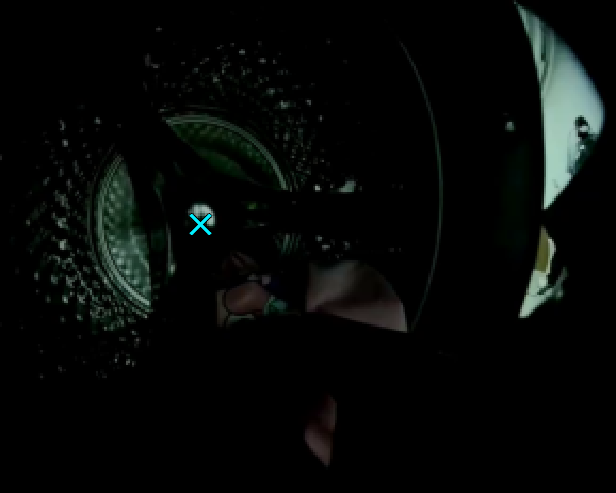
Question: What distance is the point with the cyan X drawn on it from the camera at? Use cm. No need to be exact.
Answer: 32

